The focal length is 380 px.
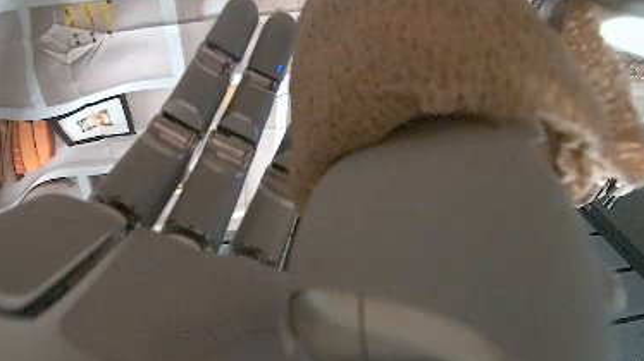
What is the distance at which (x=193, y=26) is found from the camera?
1.628 feet

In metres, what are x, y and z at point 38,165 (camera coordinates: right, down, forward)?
(-0.457, -0.022, 0.567)

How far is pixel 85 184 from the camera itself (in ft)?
2.14

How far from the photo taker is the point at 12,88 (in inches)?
19.43

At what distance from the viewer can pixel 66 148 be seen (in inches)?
22.96

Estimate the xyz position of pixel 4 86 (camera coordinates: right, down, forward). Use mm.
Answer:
(-455, -124, 496)

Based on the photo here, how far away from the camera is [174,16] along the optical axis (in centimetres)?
47.8

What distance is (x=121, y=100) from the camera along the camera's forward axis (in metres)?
0.55

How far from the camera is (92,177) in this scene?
0.65 metres

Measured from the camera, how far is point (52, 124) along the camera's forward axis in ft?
1.71

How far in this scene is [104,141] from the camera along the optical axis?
60.6 cm

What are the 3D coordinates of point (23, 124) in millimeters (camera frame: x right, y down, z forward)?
(-440, -76, 514)
